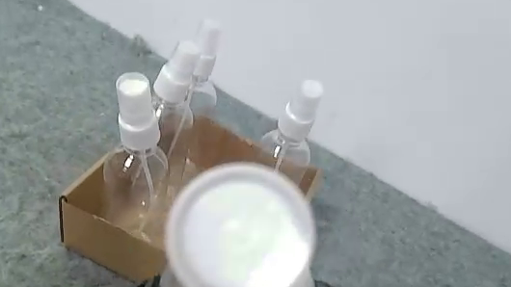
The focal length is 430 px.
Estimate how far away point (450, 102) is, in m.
0.392
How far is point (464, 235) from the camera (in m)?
0.424
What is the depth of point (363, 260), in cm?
36.9
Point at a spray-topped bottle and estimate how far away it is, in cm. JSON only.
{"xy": [135, 169], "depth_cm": 25.9}
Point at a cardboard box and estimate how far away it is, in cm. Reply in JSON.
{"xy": [86, 232], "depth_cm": 29.0}
